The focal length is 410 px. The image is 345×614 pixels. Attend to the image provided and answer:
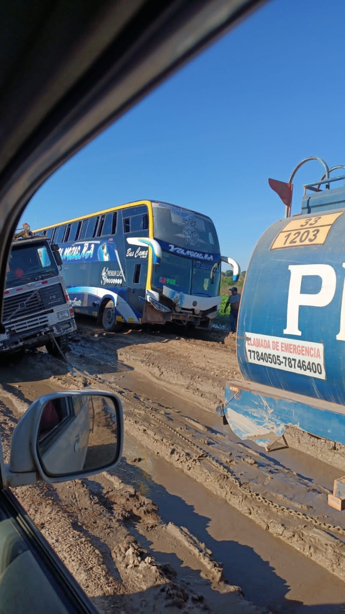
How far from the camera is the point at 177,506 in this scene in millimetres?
3910

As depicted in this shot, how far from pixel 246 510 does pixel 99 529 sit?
1350 millimetres

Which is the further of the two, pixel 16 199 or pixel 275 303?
pixel 275 303

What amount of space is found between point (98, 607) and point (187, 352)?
27.1 ft

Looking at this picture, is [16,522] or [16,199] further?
[16,522]

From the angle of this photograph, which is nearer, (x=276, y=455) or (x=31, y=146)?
(x=31, y=146)

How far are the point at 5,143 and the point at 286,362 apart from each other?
3.28m

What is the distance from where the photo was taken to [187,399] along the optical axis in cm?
745

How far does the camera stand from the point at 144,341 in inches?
468

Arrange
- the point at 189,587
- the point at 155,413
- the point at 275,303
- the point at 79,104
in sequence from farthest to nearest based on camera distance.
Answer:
the point at 155,413, the point at 275,303, the point at 189,587, the point at 79,104

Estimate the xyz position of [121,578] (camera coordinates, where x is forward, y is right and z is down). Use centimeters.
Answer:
(270, -33, 178)

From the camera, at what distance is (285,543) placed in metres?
3.34

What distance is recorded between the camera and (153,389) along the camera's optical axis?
802cm

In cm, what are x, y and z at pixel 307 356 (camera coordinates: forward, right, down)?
(359, 117, 43)

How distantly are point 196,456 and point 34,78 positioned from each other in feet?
14.9

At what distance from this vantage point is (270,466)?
4.68 metres

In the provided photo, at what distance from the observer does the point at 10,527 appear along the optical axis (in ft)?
5.07

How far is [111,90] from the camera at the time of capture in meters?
0.80

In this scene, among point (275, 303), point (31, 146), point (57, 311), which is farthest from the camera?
point (57, 311)

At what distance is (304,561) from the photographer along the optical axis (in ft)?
10.2

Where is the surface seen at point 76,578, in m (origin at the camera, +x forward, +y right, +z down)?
(2.66, -0.62, 1.75)

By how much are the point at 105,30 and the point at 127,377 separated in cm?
836

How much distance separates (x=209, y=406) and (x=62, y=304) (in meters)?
4.33
